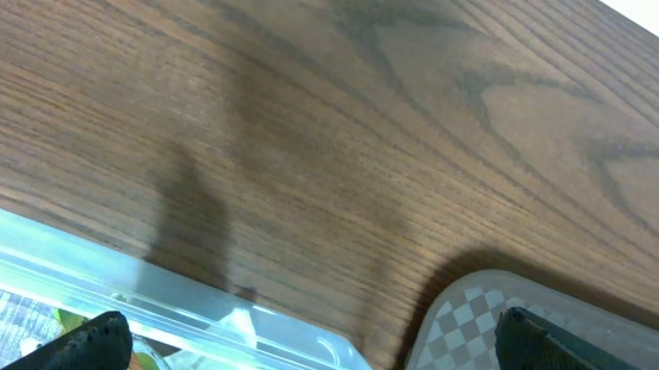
<question>So how far away from us is pixel column 55, row 214 in this picture?</question>
<answer>About 20.9 centimetres</answer>
<question>Which is further off, pixel column 547, row 306 or pixel column 279, row 33?</question>
<answer>Pixel column 547, row 306</answer>
<question>What's the length of the vector from pixel column 55, row 214 to pixel column 124, row 351?</question>
<answer>About 15.9 centimetres</answer>
<question>Estimate the distance between the camera and pixel column 592, row 91.</question>
<answer>About 28.9 centimetres</answer>
<question>In the actual world, pixel column 343, row 319 is how far from pixel column 547, row 306?</question>
<answer>About 14.8 centimetres</answer>
<question>How far away does pixel column 399, row 218 sit from the point where this was shot?</question>
<answer>About 25.5 centimetres</answer>
